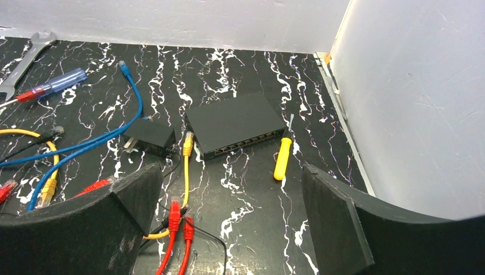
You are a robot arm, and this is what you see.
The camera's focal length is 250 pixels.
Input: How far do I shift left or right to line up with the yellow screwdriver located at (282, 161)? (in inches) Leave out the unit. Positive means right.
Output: 3.0
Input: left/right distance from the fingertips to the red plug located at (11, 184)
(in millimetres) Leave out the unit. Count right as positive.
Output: -322
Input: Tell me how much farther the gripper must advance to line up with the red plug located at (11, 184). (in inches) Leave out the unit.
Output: 3.9
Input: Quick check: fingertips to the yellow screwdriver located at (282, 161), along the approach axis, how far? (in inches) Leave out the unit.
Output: 6.2
